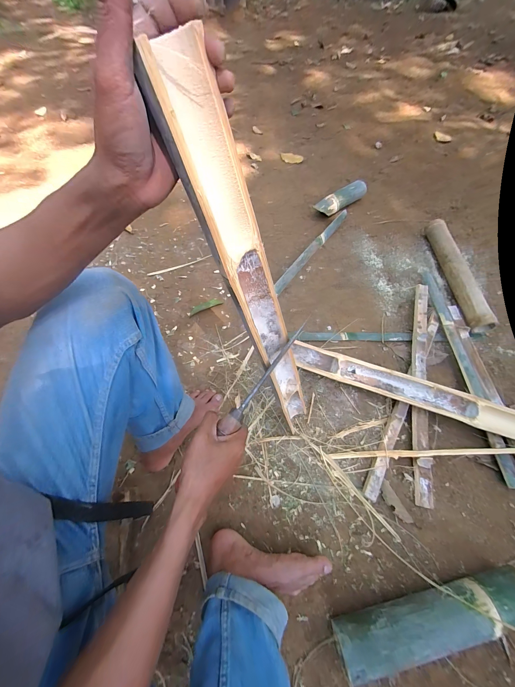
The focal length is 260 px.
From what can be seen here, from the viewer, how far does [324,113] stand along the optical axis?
1664mm

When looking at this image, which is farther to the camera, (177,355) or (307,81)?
(307,81)

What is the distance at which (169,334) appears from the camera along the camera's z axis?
818mm

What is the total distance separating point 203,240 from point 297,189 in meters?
0.579

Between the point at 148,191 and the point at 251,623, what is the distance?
0.573 metres

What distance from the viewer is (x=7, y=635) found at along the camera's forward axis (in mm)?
210

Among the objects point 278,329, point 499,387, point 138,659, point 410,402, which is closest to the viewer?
point 138,659

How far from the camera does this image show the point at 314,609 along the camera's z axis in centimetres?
50.1

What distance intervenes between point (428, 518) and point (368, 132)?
1.892 metres

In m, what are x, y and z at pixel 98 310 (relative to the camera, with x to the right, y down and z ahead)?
(-0.205, -0.043, 0.332)

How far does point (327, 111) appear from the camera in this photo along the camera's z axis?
5.502 feet

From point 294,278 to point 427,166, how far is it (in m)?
1.108

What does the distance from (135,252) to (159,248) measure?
91mm

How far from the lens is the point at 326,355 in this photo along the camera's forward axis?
739mm

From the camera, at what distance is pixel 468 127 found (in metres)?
1.517

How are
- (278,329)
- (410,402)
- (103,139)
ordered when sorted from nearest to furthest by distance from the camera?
(103,139) → (278,329) → (410,402)

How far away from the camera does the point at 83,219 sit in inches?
9.09

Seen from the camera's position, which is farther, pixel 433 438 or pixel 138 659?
pixel 433 438

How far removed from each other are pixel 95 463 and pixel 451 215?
1.556 meters

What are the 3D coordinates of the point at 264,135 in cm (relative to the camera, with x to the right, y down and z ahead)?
(4.3, -124.3, 153.8)

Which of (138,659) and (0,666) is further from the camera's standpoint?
(138,659)

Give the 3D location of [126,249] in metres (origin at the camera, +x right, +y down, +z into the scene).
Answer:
(-0.515, -0.372, 1.012)

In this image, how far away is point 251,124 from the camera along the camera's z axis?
1598mm
